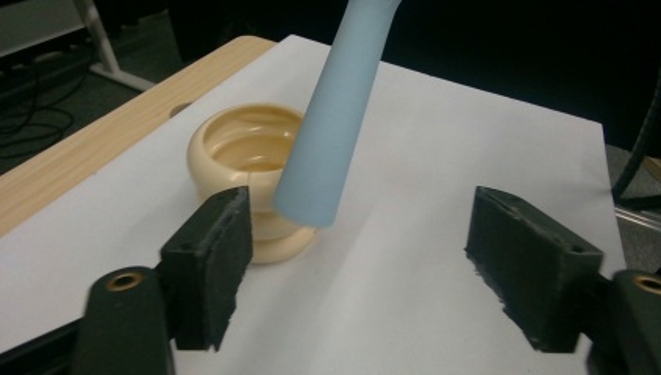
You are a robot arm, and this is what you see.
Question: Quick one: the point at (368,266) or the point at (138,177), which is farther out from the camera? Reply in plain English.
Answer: The point at (138,177) is further away.

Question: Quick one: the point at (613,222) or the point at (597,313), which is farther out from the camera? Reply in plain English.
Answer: The point at (613,222) is further away.

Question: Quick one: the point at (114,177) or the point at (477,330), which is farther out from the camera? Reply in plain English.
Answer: The point at (114,177) is further away.

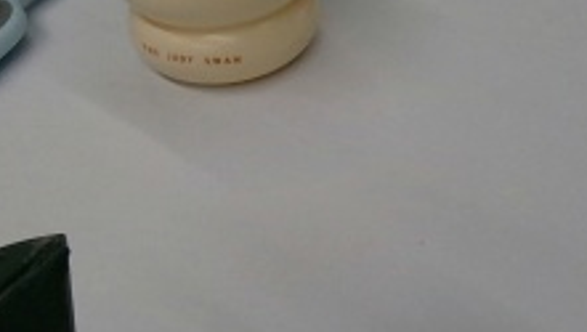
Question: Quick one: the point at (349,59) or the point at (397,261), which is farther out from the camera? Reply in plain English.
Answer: The point at (349,59) is further away.

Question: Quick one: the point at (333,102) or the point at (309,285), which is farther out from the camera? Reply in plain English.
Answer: The point at (333,102) is further away.

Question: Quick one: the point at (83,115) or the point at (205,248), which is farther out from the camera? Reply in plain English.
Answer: The point at (83,115) is further away.

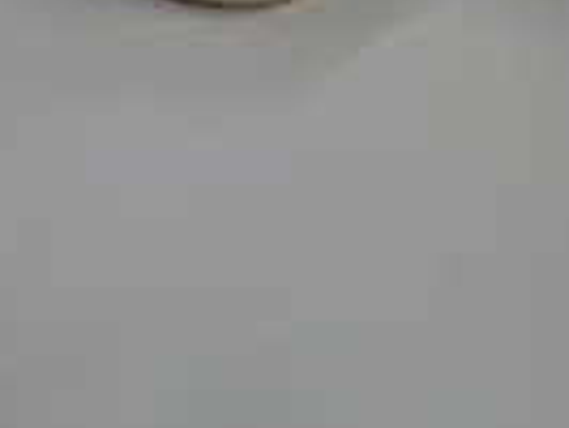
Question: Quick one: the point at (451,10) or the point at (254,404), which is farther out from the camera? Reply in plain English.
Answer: The point at (451,10) is further away.

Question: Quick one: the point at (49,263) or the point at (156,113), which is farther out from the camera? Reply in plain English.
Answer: The point at (156,113) is further away.

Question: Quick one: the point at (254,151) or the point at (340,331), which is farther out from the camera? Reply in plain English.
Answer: The point at (254,151) is further away.

